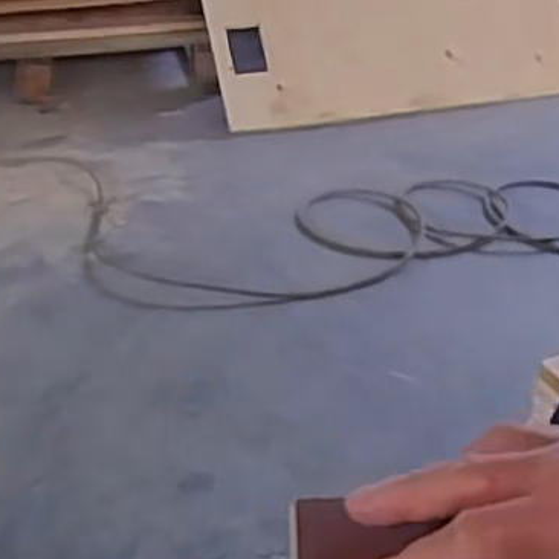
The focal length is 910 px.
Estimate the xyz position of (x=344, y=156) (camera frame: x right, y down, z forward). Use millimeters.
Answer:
(145, -276, 2040)

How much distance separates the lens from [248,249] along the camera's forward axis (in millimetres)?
1657

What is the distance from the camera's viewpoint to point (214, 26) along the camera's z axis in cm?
232.9

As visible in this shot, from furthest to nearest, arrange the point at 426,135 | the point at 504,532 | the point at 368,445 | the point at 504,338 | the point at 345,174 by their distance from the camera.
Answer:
the point at 426,135 > the point at 345,174 > the point at 504,338 > the point at 368,445 > the point at 504,532

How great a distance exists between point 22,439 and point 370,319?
570 mm

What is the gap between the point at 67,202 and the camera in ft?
5.928

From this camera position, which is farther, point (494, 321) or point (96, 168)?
point (96, 168)

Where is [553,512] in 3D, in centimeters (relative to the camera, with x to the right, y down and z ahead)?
(10.4, 8.8, 36.9)

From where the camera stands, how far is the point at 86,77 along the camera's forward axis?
7.647ft

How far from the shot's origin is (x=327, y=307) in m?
1.500

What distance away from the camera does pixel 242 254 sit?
1.637 meters

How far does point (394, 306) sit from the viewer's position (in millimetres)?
1506

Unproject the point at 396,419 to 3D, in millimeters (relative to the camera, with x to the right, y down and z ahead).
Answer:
(155, 185, 1269)

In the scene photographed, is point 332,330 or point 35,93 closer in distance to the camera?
point 332,330

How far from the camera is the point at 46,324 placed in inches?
55.62

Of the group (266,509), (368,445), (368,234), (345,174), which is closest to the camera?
(266,509)

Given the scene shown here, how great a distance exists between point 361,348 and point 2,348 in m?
0.539

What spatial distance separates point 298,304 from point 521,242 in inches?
17.70

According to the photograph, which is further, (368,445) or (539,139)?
(539,139)

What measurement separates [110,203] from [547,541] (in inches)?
60.54

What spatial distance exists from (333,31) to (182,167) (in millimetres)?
673

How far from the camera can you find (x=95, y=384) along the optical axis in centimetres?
128.9

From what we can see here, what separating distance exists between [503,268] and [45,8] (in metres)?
1.279
